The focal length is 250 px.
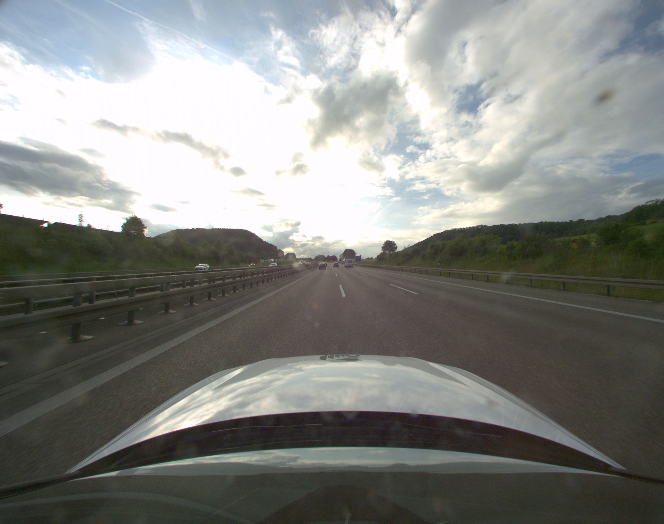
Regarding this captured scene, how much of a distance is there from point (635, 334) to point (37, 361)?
34.8 feet

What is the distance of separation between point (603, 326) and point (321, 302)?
7602 millimetres

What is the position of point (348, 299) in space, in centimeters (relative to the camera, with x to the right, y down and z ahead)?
(46, 156, 999)

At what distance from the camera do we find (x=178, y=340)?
4876mm

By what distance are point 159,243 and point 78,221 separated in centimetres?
1665

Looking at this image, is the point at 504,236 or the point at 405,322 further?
the point at 504,236

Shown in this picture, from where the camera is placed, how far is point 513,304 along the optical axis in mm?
8329

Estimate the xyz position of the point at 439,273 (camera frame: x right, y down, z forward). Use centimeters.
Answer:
(1129, 145, 2729)

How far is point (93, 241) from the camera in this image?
121 ft

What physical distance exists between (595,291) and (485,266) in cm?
1543

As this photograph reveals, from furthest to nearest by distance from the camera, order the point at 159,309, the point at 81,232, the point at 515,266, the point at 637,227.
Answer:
the point at 81,232 → the point at 515,266 → the point at 637,227 → the point at 159,309

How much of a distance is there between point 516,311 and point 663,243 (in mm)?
14036

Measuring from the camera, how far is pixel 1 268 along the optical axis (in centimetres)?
2339

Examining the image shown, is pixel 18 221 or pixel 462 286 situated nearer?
pixel 462 286

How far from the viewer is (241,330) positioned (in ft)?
18.3

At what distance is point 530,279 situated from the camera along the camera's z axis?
54.4ft

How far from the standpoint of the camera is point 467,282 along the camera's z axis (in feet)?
54.2

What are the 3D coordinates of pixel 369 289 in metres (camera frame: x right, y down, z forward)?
(1.82, 1.58, 13.77)

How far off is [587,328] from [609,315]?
2.25m

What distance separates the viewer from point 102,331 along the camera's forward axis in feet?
18.0

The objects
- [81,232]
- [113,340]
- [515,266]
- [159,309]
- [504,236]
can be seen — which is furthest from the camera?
[81,232]

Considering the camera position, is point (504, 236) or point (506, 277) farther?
point (504, 236)

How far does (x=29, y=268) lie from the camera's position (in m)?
25.8
